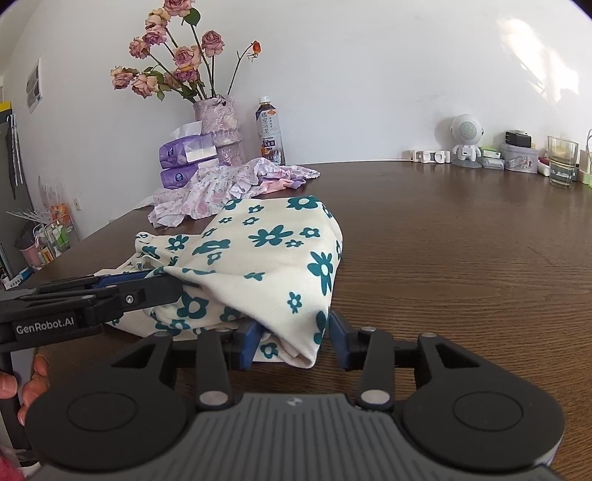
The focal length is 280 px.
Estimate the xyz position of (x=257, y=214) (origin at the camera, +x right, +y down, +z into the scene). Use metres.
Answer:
(-0.035, -0.033, 0.247)

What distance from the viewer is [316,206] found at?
24.2cm

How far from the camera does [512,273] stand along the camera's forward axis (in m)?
0.19

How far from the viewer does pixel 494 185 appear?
0.42 m

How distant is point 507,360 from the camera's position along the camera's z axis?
0.408 feet

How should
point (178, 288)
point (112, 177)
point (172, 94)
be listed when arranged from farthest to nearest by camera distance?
1. point (112, 177)
2. point (172, 94)
3. point (178, 288)

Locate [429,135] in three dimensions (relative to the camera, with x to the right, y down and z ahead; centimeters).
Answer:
(35.1, -30.5, 62.4)

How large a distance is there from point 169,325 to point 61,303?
0.282ft

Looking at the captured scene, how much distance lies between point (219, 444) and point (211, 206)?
0.45 m

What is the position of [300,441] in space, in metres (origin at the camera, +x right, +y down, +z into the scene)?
(0.001, 0.037, 0.044)

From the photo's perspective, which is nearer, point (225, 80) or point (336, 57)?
point (336, 57)

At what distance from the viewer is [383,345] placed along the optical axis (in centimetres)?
8.1

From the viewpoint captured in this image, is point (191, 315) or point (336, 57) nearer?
point (191, 315)

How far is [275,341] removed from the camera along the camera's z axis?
15.4 centimetres

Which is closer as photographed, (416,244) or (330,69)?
(416,244)

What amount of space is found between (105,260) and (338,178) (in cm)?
46.6

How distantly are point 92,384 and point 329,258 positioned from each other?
0.17 metres

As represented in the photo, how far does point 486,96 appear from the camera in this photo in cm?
50.9

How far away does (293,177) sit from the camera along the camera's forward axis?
54.4 cm

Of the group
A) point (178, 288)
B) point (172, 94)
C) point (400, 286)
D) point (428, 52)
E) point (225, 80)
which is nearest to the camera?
point (178, 288)

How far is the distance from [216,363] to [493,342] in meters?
0.17

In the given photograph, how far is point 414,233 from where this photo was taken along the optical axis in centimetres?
29.4

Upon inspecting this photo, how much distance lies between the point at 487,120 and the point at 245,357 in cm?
78.6
